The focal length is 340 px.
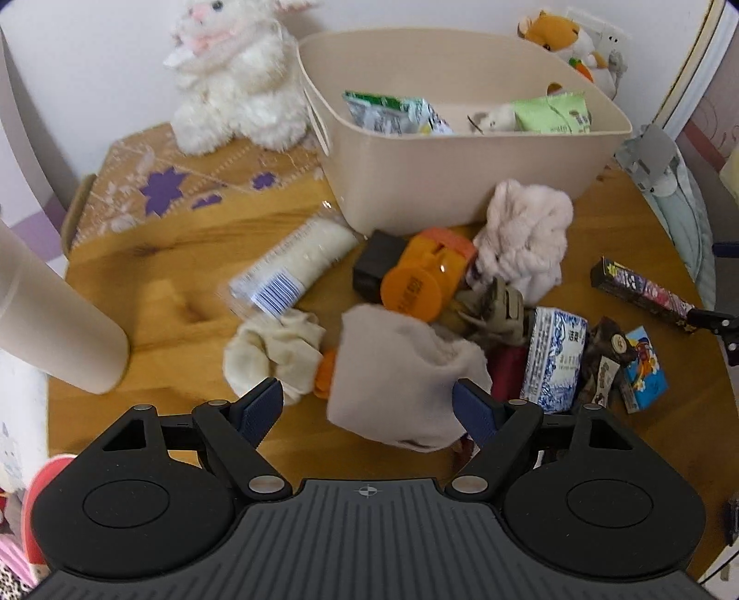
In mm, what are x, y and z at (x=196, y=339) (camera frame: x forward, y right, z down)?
(241, -132, 29)

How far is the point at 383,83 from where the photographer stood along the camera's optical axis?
1.066 ft

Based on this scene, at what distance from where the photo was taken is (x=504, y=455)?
70 millimetres

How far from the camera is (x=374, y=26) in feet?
1.100

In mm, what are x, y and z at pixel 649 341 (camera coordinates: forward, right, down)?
(229, 250, 35)

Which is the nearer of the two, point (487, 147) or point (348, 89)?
point (487, 147)

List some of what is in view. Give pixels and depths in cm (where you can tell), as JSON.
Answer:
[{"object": "wrapped white roll", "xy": [296, 268], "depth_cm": 24.1}, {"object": "white rabbit plush", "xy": [236, 79], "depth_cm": 26.2}, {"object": "cream tumbler", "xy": [51, 333]}, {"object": "cream sock", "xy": [277, 351], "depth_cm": 20.0}, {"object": "grey cloth", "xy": [407, 383], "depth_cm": 15.5}, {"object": "orange bottle", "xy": [420, 277], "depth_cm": 18.8}]

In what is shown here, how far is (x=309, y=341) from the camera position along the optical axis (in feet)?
0.696

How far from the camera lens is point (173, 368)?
23.0cm

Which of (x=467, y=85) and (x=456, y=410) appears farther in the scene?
(x=467, y=85)

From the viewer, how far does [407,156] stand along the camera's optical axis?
18.8cm

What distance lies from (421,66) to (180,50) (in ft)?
0.855

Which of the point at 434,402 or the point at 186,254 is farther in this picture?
the point at 186,254

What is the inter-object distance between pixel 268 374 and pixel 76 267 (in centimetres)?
27.1

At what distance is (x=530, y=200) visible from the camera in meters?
0.190

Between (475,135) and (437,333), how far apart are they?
4.69 inches

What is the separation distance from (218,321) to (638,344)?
0.348m

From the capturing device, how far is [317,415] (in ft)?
0.726
